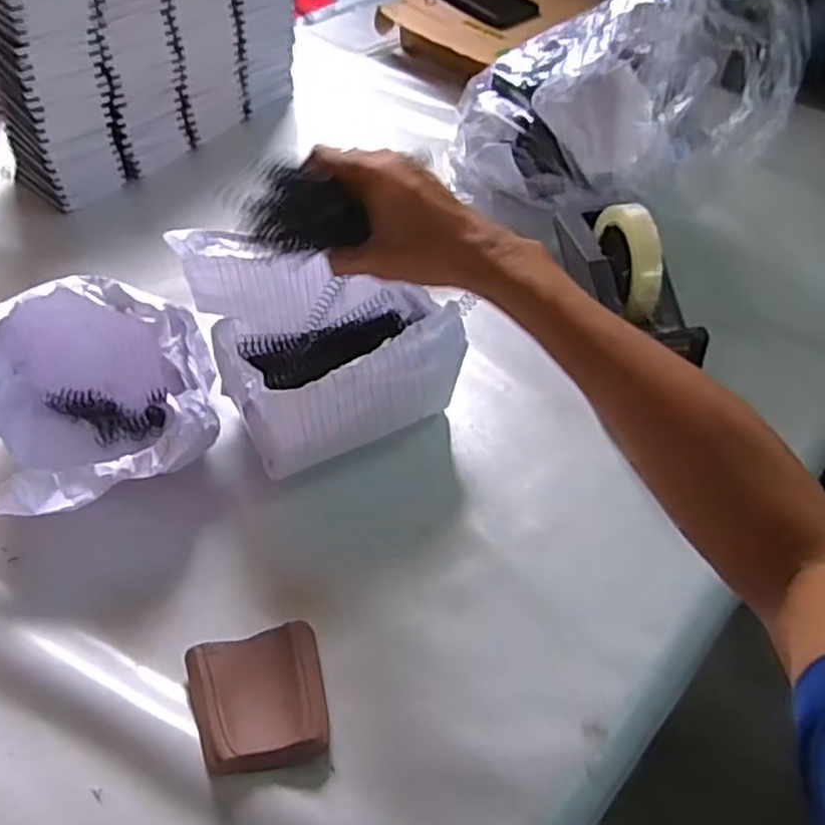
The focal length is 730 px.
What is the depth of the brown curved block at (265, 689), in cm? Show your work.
Edges: (263, 631), (286, 768)
True size ≈ 9.3 cm
Size in pixels = √((286 − 263)² + (768 − 631)²) = 139 px
Depth = focal length × true size ÷ size in pixels = 730 × 9.3 ÷ 139 = 48.8 cm
